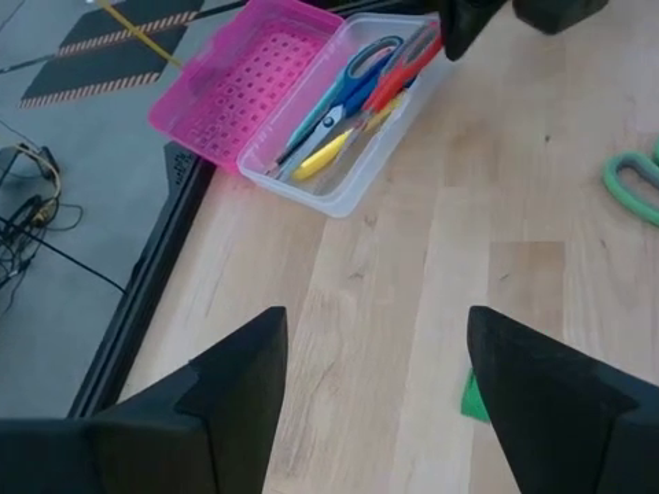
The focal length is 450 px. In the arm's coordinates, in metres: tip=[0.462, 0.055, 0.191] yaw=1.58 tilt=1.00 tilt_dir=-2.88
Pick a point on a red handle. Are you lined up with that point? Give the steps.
Red handle: pixel (413, 55)
Where the gripper would land if lowered straight down: (482, 459)
Offset right in the picture ≈ 0.006 m, ignoring height (the point only appears left of the landing spot because of the viewpoint)
Offset up in the picture ≈ 0.317 m
Picture right, in the arm's axes = (cos(yaw), sin(yaw)) = (cos(1.58), sin(1.58)) = (-0.009, 1.000)
Picture up, in the arm's axes = (-sin(yaw), cos(yaw)) = (-1.000, -0.009)
Move = offset right * picture right + offset up * picture up = 0.006 * (-0.009, 1.000) + 0.317 * (-1.000, -0.009) = (-0.317, 0.003) m
Target = tip + move = (0.462, 0.055) + (-0.317, 0.003) = (0.145, 0.058) m
Length of the move = sqrt((-0.317)^2 + 0.003^2) = 0.317 m
Lined up (within 0.02 m)? 0.317 >= 0.02, so no
